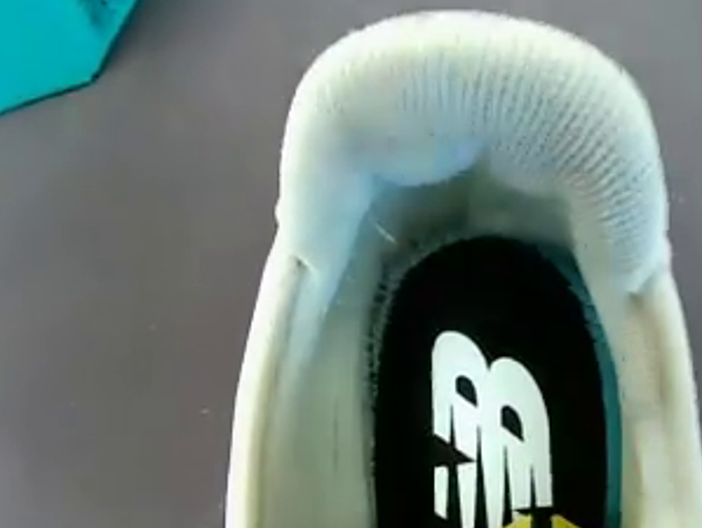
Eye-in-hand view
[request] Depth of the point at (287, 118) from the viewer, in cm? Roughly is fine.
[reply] 19 cm, roughly.
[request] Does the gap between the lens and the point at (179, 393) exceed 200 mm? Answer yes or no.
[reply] no
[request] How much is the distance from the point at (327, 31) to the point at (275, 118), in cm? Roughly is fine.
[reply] Straight line: 5 cm.
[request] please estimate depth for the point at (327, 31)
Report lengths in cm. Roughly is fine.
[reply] About 20 cm from the camera.
